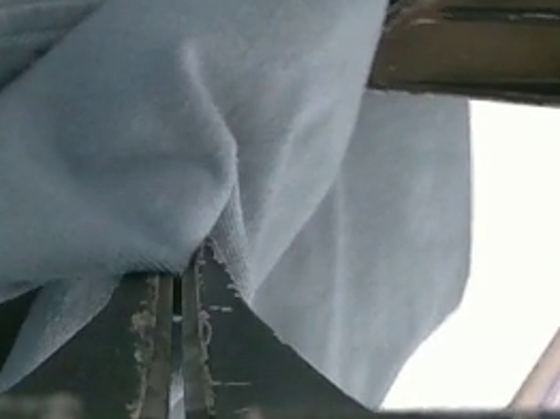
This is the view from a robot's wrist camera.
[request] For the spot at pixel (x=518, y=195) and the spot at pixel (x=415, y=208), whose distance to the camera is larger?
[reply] the spot at pixel (x=518, y=195)
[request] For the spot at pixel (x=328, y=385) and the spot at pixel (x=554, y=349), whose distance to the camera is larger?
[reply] the spot at pixel (x=554, y=349)
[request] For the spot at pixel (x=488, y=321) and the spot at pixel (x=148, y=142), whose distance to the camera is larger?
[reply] the spot at pixel (x=488, y=321)
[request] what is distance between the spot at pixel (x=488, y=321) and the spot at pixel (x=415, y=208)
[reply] 28.9 cm
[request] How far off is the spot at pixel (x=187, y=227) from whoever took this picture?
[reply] 13.5 cm
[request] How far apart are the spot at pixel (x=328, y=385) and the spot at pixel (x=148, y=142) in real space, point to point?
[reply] 6.8 cm
